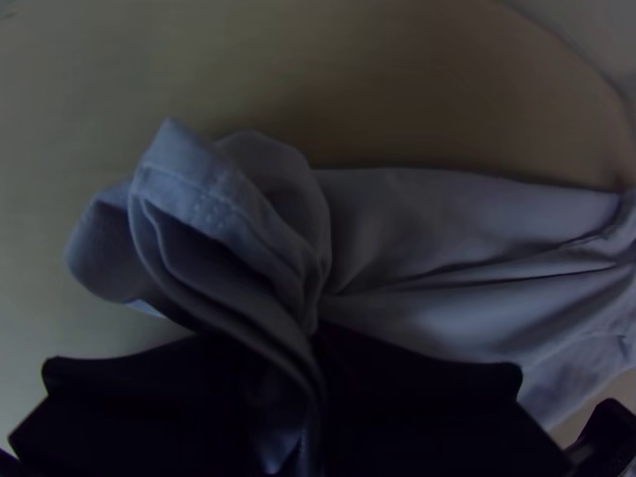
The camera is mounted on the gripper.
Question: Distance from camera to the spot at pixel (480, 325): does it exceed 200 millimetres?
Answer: no

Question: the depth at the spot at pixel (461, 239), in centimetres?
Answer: 13.4 centimetres

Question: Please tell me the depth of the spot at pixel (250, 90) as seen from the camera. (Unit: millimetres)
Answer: 140 millimetres

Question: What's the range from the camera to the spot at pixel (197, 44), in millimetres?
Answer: 138 millimetres

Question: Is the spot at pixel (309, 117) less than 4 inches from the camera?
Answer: no

